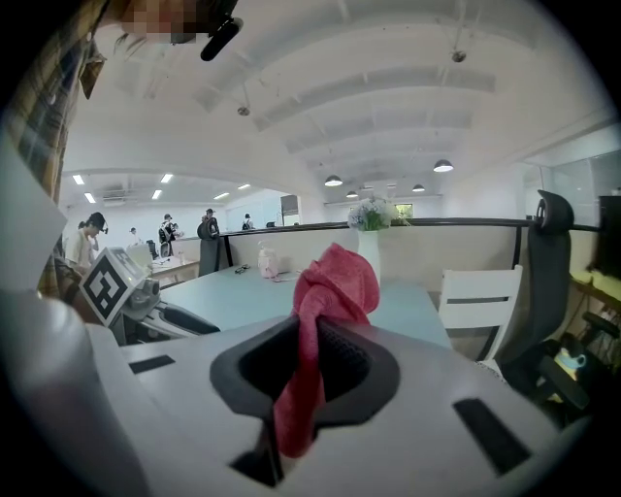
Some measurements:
Of the two, point (420, 252) and point (322, 183), which is closest to the camera?
Point (420, 252)
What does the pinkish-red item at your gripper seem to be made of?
It seems to be made of soft fabric, like a towel.
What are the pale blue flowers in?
A white vase
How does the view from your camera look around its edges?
The corners are black and the scene is curved, as with a fisheye lens.
If I'm looking through this camera, how far away is point (265, 281)?
0.72 metres
I want the one farther from the camera, point (260, 118) or the cloth located at (330, 290).
Point (260, 118)
